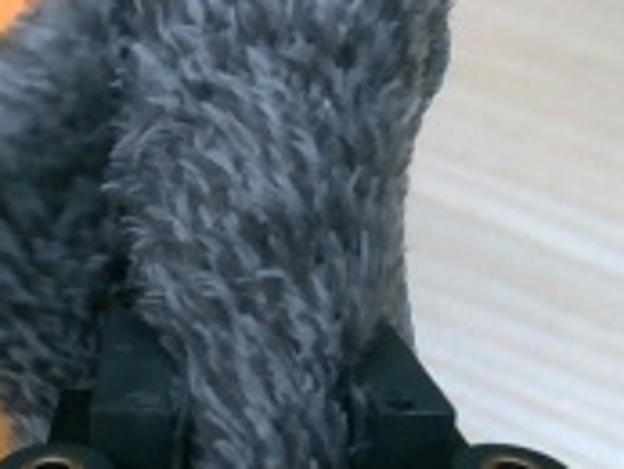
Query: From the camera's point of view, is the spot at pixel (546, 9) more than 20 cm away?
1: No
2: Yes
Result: 2
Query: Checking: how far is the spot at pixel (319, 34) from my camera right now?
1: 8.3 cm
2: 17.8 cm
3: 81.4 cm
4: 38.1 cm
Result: 1
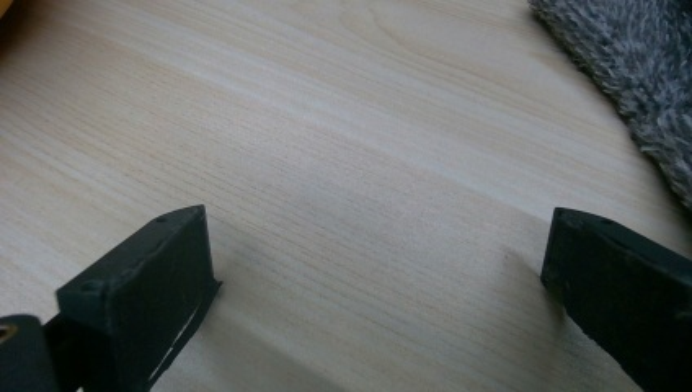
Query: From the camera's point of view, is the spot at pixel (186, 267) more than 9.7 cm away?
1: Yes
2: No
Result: 2
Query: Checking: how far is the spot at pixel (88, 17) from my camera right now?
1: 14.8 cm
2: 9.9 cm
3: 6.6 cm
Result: 1
